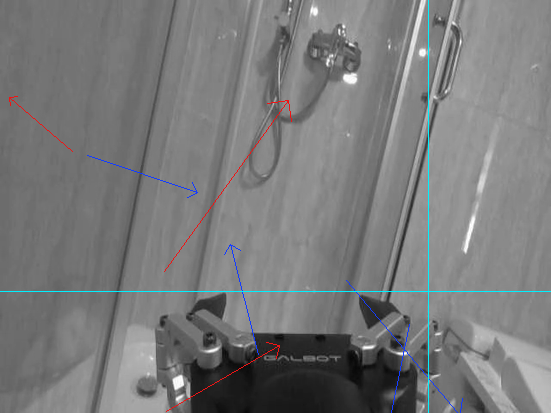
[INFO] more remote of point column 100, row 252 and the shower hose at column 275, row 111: the shower hose at column 275, row 111
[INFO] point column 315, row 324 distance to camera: 41.0 inches
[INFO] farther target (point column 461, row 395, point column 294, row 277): point column 294, row 277
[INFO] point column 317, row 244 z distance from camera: 41.2 inches
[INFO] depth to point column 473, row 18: 40.7 inches
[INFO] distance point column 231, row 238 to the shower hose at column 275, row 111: 15.6 inches
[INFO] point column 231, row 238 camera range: 41.3 inches
